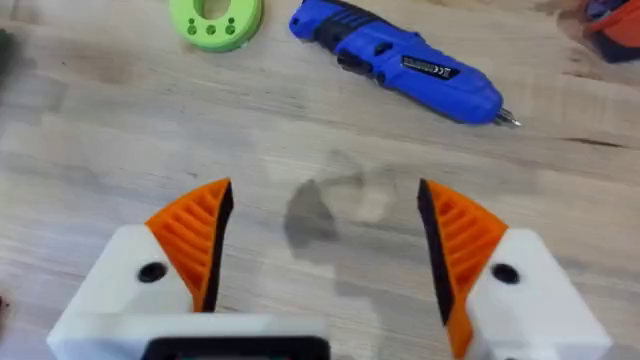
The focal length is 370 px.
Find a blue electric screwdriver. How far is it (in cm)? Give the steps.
Pixel: (385, 53)
Endpoints: (397, 90), (421, 37)
Apparent size = sqrt((421 - 397)**2 + (90 - 37)**2) = 58 px
Real size ~ 5.0 cm
Depth = focal length * real size / apparent size = 370 * 5.0 / 58 = 31.9 cm
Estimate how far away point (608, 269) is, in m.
0.34
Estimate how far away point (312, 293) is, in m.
0.36
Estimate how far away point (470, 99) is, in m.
0.31
